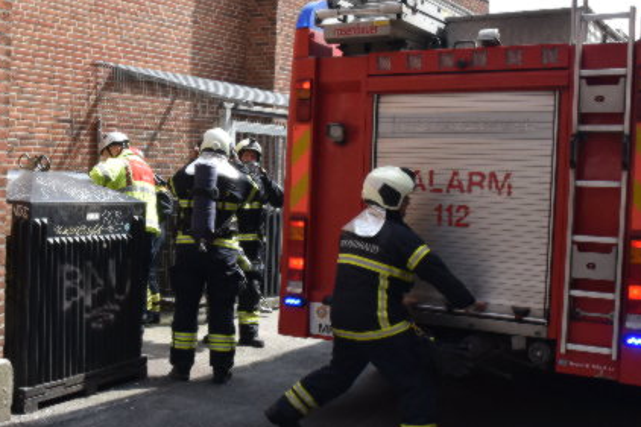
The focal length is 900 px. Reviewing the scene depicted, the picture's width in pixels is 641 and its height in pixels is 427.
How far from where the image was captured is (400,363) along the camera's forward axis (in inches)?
205

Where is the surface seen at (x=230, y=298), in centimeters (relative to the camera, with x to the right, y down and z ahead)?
(-70, 66, 692)

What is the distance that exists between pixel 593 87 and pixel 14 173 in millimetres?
4202

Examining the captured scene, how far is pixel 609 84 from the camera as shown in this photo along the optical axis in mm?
5106

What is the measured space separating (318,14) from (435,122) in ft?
3.72

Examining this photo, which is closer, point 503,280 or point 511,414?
point 503,280

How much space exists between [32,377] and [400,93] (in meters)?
3.02

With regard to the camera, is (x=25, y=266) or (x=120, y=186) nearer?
(x=25, y=266)

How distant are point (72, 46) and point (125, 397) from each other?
663 centimetres

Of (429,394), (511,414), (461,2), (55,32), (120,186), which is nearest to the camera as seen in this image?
(429,394)

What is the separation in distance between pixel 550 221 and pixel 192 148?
883cm

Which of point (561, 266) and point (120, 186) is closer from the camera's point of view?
point (561, 266)

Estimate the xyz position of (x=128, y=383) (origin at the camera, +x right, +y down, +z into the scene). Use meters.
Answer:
(-1.45, 1.28, 6.73)

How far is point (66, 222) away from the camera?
6.00m

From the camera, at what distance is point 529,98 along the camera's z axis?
534 centimetres

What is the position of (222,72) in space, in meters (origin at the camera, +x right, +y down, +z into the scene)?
(-1.59, -2.29, 14.52)

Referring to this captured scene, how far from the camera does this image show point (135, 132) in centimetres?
1247

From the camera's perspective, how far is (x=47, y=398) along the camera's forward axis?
5922mm

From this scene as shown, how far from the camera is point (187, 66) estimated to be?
13.7 meters

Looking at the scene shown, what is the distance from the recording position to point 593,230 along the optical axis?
516cm

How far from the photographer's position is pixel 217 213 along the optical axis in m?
6.98

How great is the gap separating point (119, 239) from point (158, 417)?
1.35 m

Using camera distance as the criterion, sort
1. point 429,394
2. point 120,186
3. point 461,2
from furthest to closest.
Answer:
point 461,2
point 120,186
point 429,394
